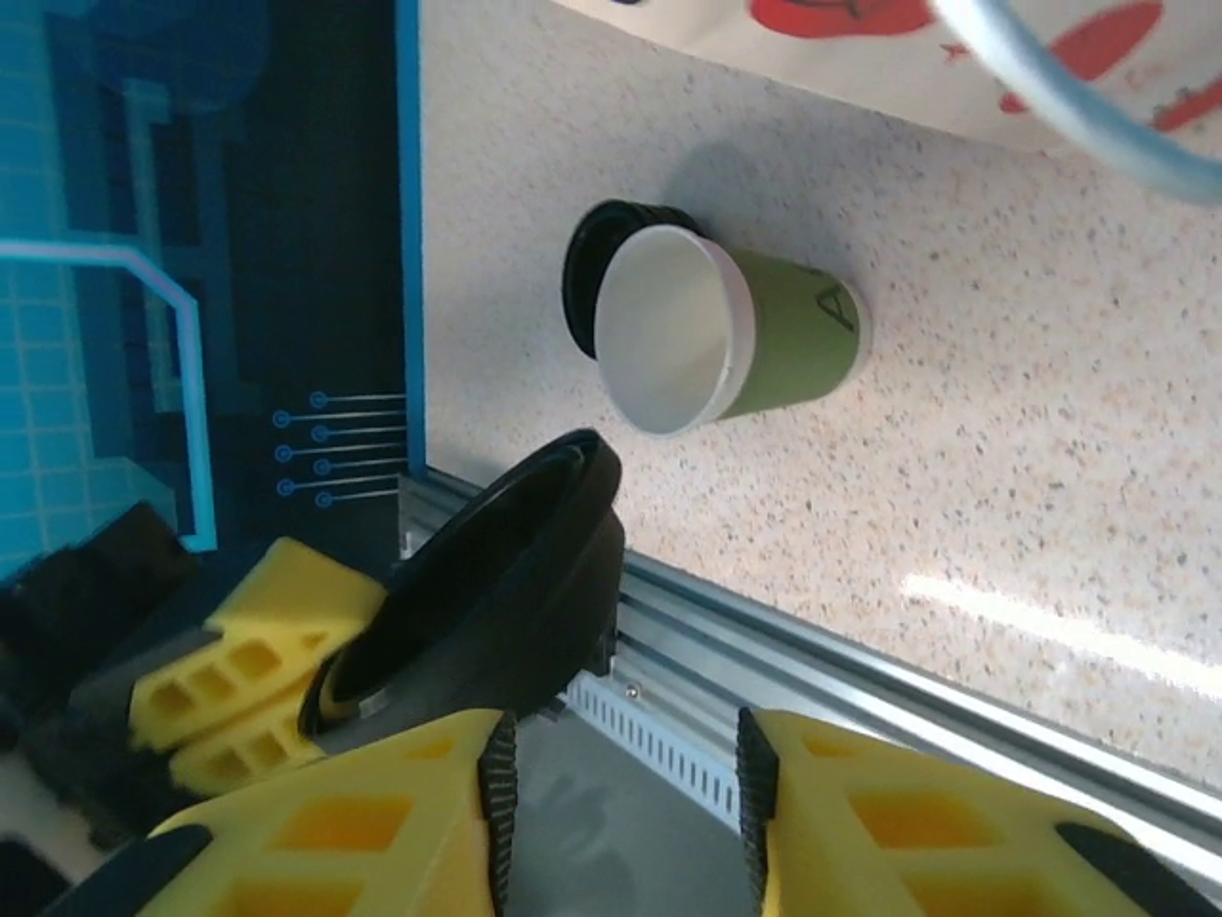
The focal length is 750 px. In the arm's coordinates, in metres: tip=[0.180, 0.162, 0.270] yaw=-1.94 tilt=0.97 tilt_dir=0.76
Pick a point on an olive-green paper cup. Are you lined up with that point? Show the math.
Olive-green paper cup: pixel (764, 344)
Spot straight below the gripper: right of the image
Error right in the image: about -0.133 m
Error up in the image: about 0.062 m
Image right, in the arm's axes = (cos(yaw), sin(yaw)) = (cos(-1.94), sin(-1.94)) = (-0.361, -0.933)
Image up, in the arm's axes = (-sin(yaw), cos(yaw)) = (0.933, -0.361)
Move = error right * image right + error up * image up = -0.133 * (-0.361, -0.933) + 0.062 * (0.933, -0.361) = (0.106, 0.102) m
Goal = tip + move = (0.180, 0.162) + (0.106, 0.102) = (0.286, 0.264) m
Length of the move = sqrt(0.106^2 + 0.102^2) = 0.147 m
Lined up (within 0.02 m)? 0.147 >= 0.02, so no
